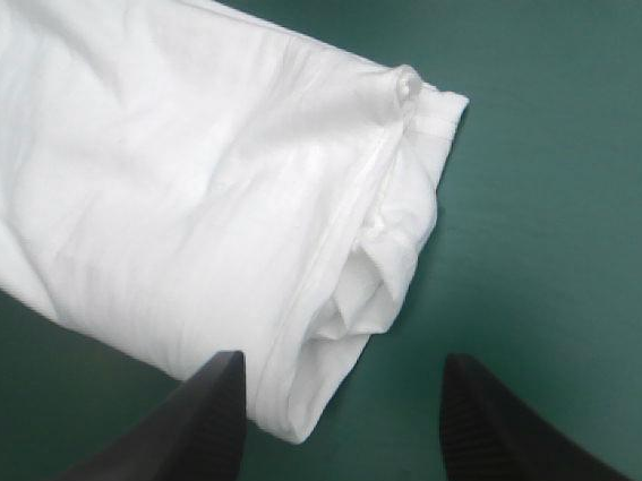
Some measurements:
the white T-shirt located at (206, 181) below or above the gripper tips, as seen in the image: above
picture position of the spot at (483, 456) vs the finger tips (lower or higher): lower
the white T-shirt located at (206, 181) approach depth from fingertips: 5.4 inches
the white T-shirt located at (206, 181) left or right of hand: left
